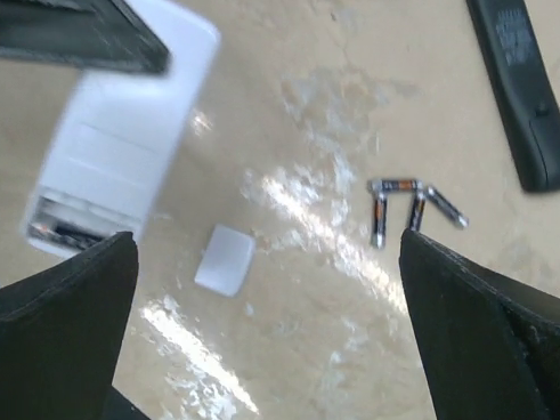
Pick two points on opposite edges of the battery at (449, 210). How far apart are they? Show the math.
True span ≈ 4.3 cm
Edges: (427, 189), (465, 226)
Span in the image = √((465 − 427)² + (226 − 189)²) = 53 px
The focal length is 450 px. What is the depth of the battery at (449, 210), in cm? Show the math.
Depth = focal length × true span ÷ span in the image = 450 × 4.3 ÷ 53 = 36.5 cm
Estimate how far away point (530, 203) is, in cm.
37.4
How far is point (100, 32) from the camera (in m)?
0.184
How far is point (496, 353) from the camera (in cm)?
8.5
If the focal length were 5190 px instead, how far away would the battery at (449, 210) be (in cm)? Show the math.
Depth = focal length × true span ÷ span in the image = 5190 × 4.3 ÷ 53 = 421.1 cm
